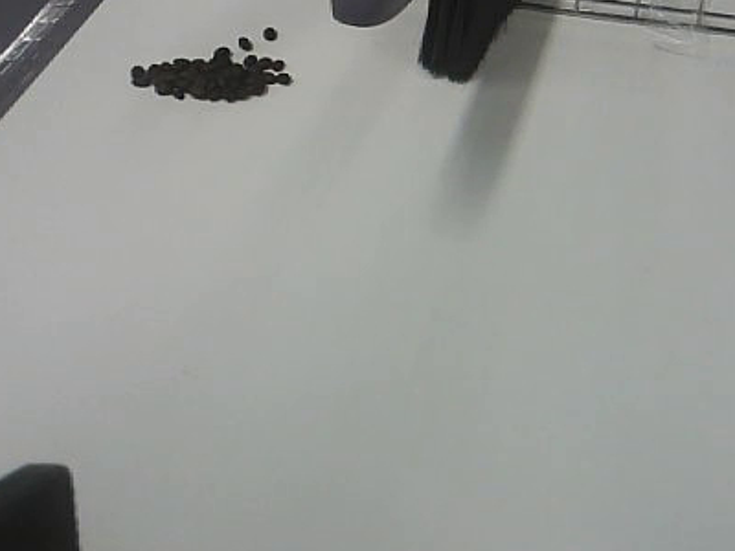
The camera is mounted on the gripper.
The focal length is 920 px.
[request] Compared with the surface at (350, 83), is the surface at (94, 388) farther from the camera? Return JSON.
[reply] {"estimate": false}
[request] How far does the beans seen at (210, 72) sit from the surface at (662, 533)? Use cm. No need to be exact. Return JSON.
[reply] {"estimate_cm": 36}
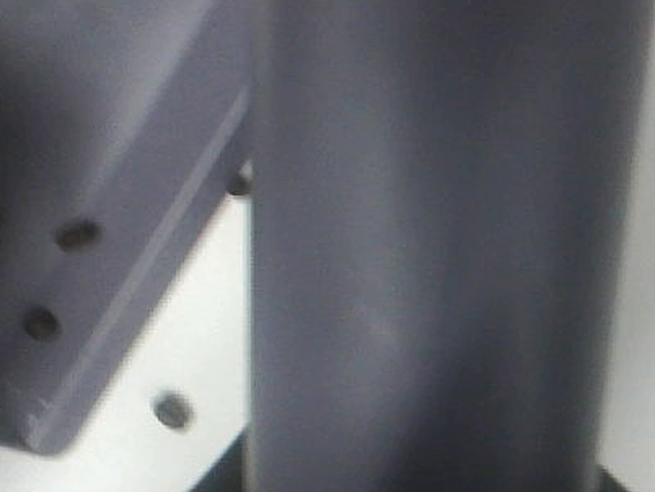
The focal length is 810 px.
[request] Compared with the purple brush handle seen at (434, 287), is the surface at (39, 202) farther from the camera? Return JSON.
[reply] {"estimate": true}
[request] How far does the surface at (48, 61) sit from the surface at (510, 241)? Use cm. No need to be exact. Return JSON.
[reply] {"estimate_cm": 19}
